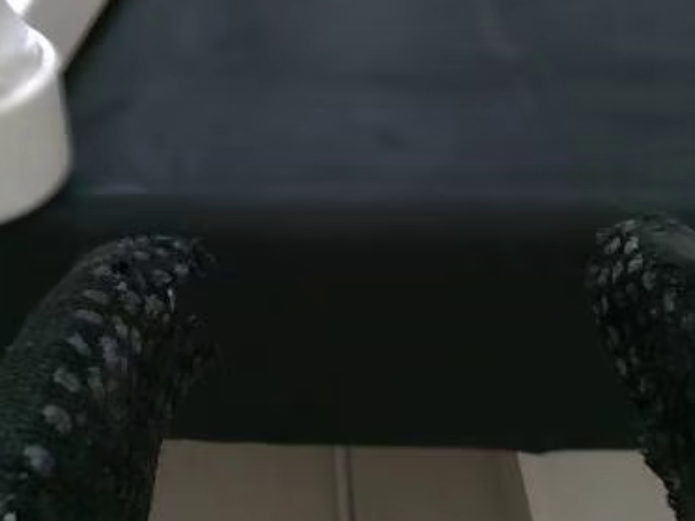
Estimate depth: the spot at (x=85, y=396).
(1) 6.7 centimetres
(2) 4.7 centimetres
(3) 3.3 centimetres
1
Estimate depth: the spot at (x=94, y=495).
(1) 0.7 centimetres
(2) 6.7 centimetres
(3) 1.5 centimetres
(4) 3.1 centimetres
2
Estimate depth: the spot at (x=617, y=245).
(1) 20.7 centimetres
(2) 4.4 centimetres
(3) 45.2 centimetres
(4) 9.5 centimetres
4
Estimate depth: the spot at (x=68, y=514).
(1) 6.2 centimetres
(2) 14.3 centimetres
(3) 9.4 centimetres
1
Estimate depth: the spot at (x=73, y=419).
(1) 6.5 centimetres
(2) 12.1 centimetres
1
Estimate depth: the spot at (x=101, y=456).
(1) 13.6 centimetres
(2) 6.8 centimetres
2
